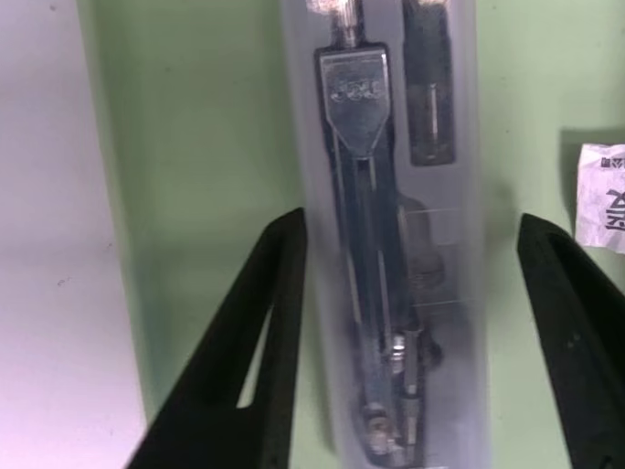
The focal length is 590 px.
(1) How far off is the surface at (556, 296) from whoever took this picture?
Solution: 4.3 in, roughly.
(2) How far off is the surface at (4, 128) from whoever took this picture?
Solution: 5.4 in, roughly.
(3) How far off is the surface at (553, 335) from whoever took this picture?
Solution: 4.4 in, roughly.
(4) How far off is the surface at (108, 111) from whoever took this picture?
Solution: 5.3 in, roughly.
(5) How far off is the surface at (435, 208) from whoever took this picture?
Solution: 5.5 in, roughly.
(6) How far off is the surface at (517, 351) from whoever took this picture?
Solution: 5.8 in, roughly.
